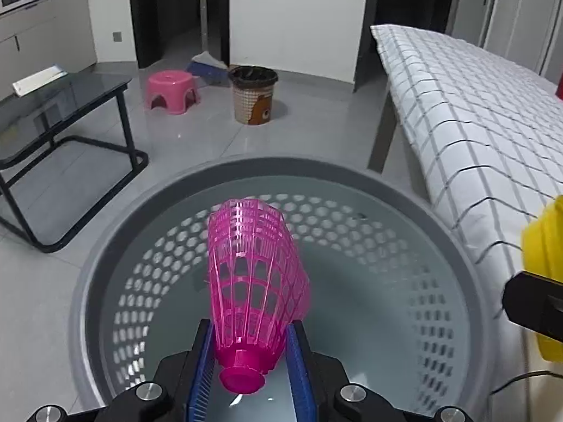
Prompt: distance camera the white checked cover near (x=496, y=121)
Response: Relative to the camera, the white checked cover near (x=496, y=121) sits at a depth of 12.7 inches.

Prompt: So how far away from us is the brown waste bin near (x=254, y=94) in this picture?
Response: The depth of the brown waste bin near (x=254, y=94) is 62.5 inches.

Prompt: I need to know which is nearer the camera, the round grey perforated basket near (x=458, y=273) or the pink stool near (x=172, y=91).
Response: Between the round grey perforated basket near (x=458, y=273) and the pink stool near (x=172, y=91), the one that comes first in depth is the round grey perforated basket.

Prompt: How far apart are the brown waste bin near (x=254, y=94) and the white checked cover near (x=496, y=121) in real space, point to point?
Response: distance from the brown waste bin near (x=254, y=94) to the white checked cover near (x=496, y=121) is roughly 56.6 inches

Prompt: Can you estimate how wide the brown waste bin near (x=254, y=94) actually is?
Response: The brown waste bin near (x=254, y=94) is roughly 8.2 inches across.

